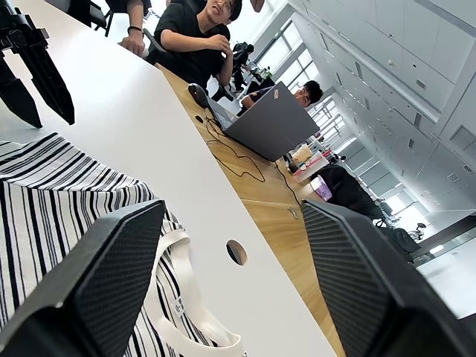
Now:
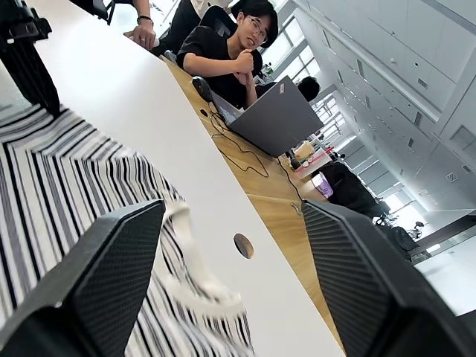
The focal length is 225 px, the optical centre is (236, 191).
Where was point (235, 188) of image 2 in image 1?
[230, 194]
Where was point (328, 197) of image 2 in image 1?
[327, 200]
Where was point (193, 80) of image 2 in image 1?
[189, 87]
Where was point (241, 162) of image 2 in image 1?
[236, 167]
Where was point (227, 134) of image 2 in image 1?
[222, 139]
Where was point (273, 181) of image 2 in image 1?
[269, 186]
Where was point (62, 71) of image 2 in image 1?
hidden
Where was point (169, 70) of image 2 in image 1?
[165, 78]
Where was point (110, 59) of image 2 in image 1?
[105, 70]
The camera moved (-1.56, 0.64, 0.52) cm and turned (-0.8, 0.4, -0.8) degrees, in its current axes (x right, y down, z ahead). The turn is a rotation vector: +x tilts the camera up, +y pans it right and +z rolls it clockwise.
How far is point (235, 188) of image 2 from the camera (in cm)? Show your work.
In image 1: (230, 194)
Lens distortion: small
Corrected for the turn = (230, 194) rotated by (0.8, -0.4, 0.8) degrees = (228, 191)
Shift in x = 228 - 235 = -7 px, too small to triangulate
Estimated depth ~ 50.4 cm
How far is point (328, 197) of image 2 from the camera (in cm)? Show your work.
In image 1: (327, 200)
Lens distortion: small
Corrected for the turn = (327, 200) rotated by (0.8, -0.4, 0.8) degrees = (325, 198)
Shift in x = 325 - 328 = -3 px, too small to triangulate
Estimated depth ~ 130.7 cm
